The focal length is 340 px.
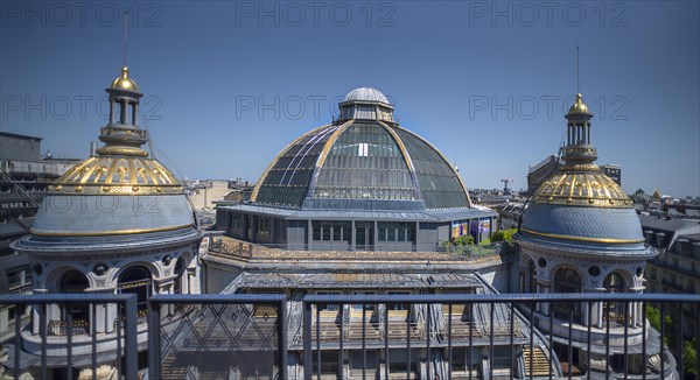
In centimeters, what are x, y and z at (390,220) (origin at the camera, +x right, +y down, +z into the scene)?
(333, 256, 2823)

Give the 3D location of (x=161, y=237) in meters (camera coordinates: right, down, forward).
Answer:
(-11.35, 2.85, 20.58)

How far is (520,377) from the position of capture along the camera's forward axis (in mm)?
18344

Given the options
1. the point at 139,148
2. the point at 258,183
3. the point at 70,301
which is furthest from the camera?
the point at 258,183

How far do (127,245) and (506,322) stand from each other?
860 inches

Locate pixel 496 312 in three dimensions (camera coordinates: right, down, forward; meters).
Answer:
(8.77, 7.37, 20.45)

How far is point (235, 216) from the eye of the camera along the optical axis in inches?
1309

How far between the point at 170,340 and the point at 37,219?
20.4m

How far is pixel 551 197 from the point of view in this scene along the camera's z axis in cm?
2369

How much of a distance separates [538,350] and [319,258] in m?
14.8

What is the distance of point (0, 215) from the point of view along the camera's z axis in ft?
125

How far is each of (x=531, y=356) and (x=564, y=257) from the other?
60.9ft

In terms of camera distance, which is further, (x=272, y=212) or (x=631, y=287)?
(x=272, y=212)

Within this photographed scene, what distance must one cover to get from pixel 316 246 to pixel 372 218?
17.0 feet

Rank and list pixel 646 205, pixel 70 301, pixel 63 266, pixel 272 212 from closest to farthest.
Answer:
1. pixel 70 301
2. pixel 63 266
3. pixel 272 212
4. pixel 646 205

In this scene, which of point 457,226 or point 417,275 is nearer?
point 417,275

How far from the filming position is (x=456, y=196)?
35.2m

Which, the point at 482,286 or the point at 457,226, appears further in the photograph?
the point at 457,226

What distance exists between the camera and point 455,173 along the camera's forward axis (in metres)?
37.3

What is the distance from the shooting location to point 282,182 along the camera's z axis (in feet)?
110

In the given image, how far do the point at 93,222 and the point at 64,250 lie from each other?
6.29 ft

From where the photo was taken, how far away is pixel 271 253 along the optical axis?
87.4 ft

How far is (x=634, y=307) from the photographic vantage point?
2070cm
